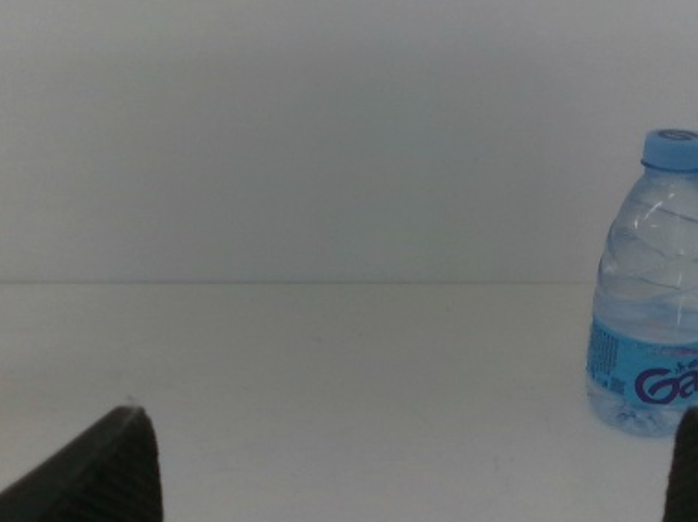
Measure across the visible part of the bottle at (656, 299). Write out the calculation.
Real size ≈ 16.7 cm
Edge pixels: (640, 435), (678, 129)
Size in the image = √((678 − 640)² + (435 − 129)²) = 308 px
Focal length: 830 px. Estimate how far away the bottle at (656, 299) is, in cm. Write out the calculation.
Distance = focal length × real size ÷ size in the image = 830 × 16.7 ÷ 308 = 45.0 cm
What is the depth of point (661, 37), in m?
0.58
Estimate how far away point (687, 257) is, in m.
0.43
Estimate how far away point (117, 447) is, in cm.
10.1
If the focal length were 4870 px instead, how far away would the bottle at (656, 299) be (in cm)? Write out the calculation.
Distance = focal length × real size ÷ size in the image = 4870 × 16.7 ÷ 308 = 264.1 cm
